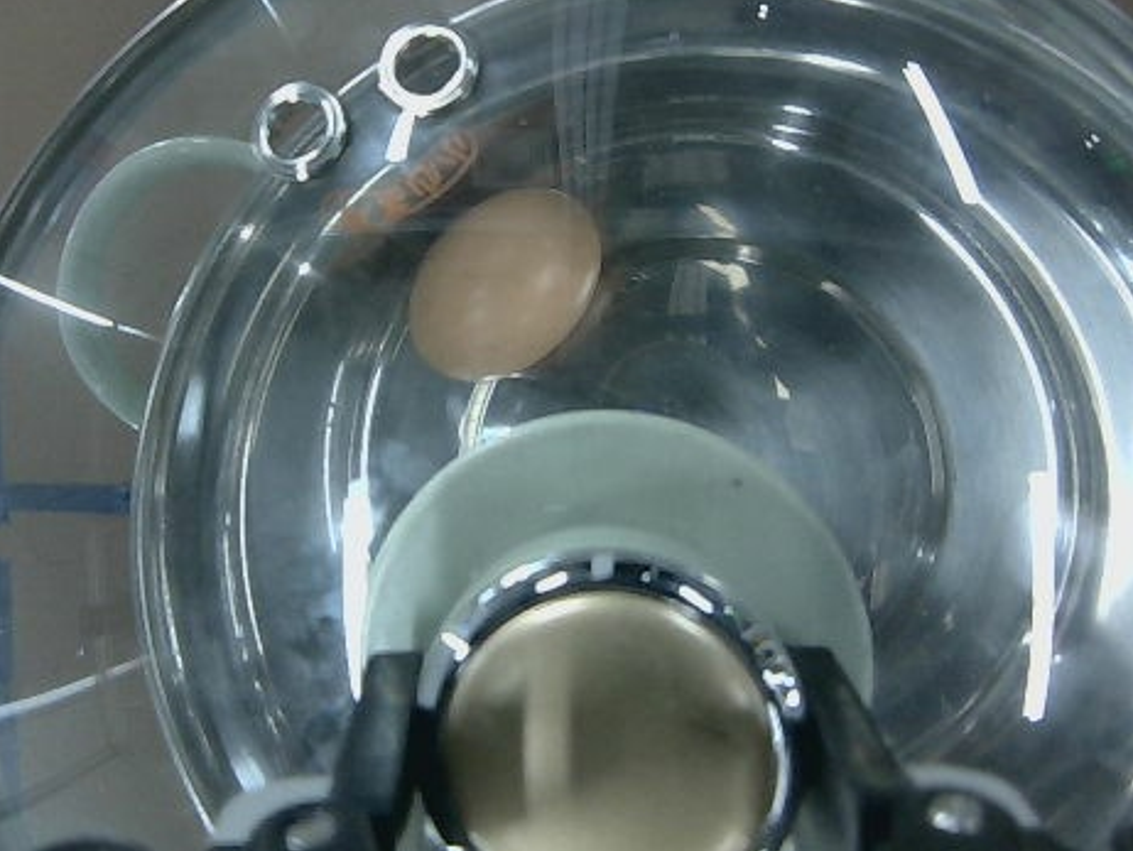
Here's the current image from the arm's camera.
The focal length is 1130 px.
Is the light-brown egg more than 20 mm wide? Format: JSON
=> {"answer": true}
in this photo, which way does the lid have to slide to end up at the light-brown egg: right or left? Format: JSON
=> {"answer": "left"}
